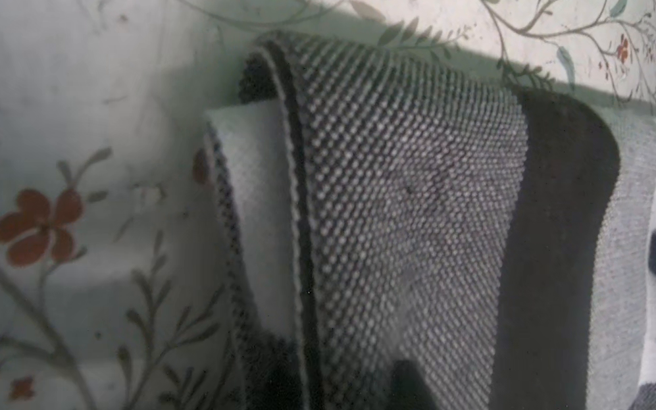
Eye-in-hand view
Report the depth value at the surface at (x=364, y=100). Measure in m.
0.078 m
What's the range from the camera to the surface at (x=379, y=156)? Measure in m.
0.080 m
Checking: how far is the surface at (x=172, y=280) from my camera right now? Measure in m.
0.092 m
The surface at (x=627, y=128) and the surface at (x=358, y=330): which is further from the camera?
the surface at (x=627, y=128)
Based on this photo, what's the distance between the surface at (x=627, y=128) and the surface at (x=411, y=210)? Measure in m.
0.134 m
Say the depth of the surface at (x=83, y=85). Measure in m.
0.076 m
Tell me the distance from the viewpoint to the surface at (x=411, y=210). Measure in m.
0.087 m
